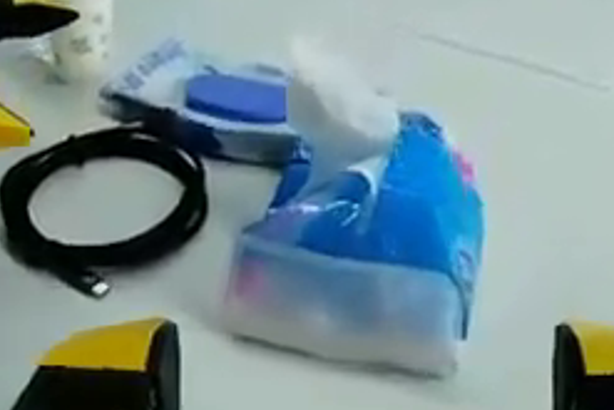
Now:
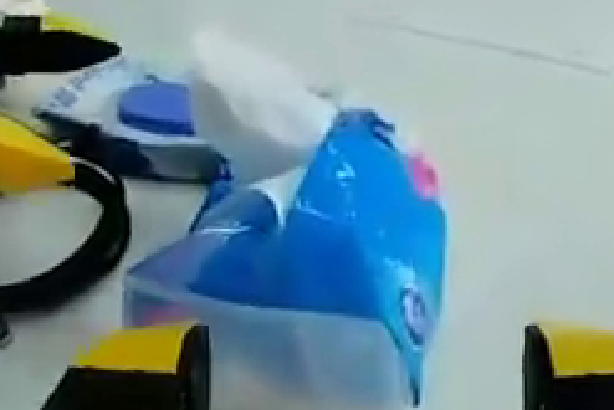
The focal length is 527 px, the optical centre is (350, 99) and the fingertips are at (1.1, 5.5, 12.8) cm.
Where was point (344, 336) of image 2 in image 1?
[416, 284]
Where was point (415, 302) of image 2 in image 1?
[467, 262]
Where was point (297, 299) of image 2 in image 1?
[385, 255]
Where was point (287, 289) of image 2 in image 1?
[377, 247]
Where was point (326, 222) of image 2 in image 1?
[407, 197]
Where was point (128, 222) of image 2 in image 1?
[204, 195]
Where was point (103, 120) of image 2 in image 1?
[174, 105]
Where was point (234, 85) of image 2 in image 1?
[327, 86]
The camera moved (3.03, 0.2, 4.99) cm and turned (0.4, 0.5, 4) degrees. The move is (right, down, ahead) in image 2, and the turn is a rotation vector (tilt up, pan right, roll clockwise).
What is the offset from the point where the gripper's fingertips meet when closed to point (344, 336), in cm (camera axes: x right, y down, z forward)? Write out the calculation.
Same point in image 1: (416, 284)
Lens distortion: too large to triangulate
Depth by eye ≈ 14.0 cm
Right of the camera ≈ -0.2 cm
Down from the camera ≈ 6.8 cm
From the fingertips = (right, down, depth) − fingertips = (-0.2, 6.8, 14.0) − (1.1, 5.5, 12.8) = (-1.3, 1.3, 1.2) cm
If I closed now, would that point be between the fingertips? maybe
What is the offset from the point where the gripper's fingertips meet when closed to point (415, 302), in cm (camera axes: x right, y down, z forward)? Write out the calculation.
Same point in image 1: (467, 262)
Lens distortion: too large to triangulate
Depth by eye ≈ 14.7 cm
Right of the camera ≈ 1.9 cm
Down from the camera ≈ 6.0 cm
From the fingertips = (right, down, depth) − fingertips = (1.9, 6.0, 14.7) − (1.1, 5.5, 12.8) = (0.8, 0.5, 1.9) cm
If I closed now, would that point be between the fingertips? no
